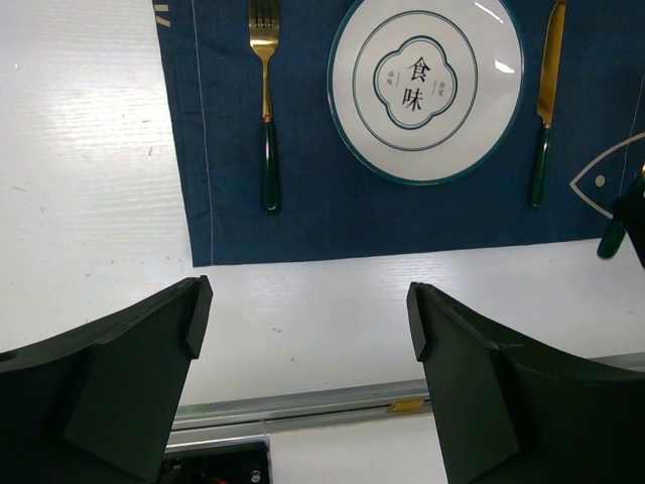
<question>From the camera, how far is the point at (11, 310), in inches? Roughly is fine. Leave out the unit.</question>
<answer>15</answer>
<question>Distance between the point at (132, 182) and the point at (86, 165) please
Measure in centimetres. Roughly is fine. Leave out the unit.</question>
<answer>4</answer>
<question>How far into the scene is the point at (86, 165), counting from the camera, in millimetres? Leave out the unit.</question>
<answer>341</answer>
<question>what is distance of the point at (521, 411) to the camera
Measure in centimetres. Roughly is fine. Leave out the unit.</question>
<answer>7</answer>
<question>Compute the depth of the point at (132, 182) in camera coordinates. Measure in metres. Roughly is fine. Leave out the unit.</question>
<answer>0.35</answer>
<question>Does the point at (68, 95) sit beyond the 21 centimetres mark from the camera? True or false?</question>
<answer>True</answer>
